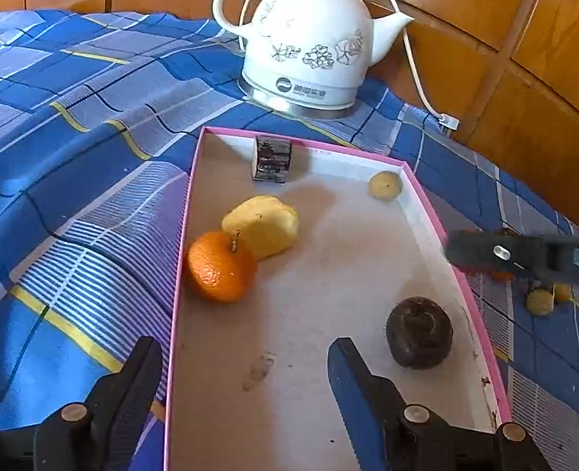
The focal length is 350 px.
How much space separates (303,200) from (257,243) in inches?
3.00

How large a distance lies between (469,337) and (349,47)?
30.5cm

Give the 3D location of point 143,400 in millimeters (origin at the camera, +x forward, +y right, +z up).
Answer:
(82, -39, -45)

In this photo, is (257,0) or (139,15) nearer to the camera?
(257,0)

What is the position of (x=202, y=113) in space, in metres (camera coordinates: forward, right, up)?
(0.342, -0.087, 0.128)

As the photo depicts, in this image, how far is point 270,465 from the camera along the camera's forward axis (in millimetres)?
141

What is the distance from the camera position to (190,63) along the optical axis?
411mm

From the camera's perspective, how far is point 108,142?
0.825 feet

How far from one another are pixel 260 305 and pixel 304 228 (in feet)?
0.254

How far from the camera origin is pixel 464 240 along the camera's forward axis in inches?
6.69

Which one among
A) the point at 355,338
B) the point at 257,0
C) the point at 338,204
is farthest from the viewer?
the point at 257,0

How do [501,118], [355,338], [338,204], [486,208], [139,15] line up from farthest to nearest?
1. [139,15]
2. [501,118]
3. [486,208]
4. [338,204]
5. [355,338]

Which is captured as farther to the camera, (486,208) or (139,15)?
(139,15)

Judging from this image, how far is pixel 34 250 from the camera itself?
182 mm

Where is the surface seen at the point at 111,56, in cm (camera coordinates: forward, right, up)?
(41.3, -24.7, 26.4)

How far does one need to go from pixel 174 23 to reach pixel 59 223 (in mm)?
534

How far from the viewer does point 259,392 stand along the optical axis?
16.6cm

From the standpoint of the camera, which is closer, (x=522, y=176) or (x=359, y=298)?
(x=359, y=298)

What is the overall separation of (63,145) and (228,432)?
0.275m

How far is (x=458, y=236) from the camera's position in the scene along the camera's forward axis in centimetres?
17.5

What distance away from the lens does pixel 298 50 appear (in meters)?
0.339

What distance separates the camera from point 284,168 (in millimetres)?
266
